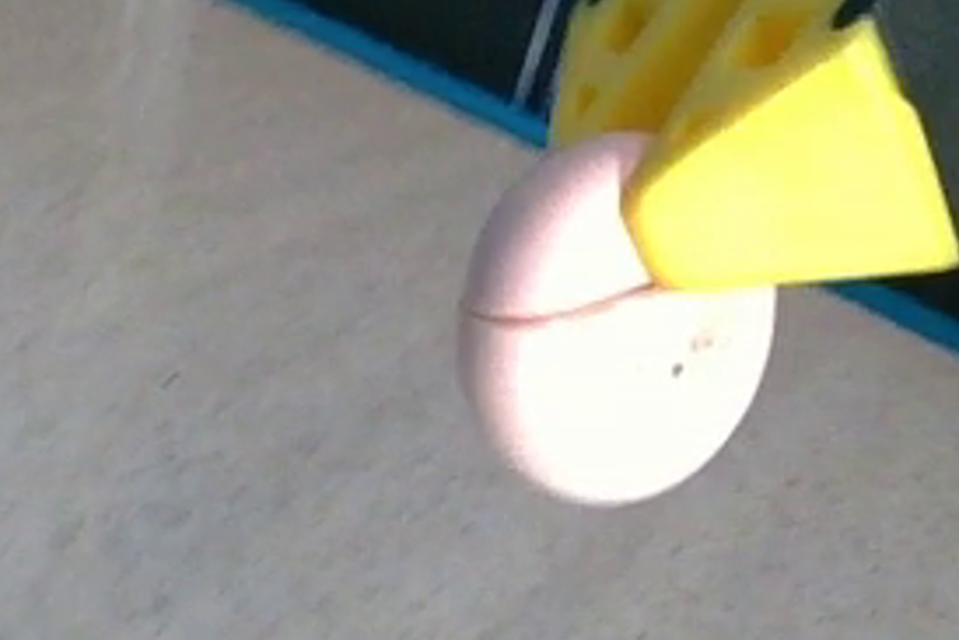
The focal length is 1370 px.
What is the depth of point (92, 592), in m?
0.332
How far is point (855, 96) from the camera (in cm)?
15.8
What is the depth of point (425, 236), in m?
0.563
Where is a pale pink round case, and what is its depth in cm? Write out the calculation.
Location: (617, 354)
Opposite edges: (493, 206), (710, 458)
Apparent size = sqrt((710 - 493)**2 + (458 - 206)**2) = 333 px
True size ~ 4.6 cm
Distance from the camera = focal length * true size / apparent size = 1370 * 4.6 / 333 = 18.9 cm
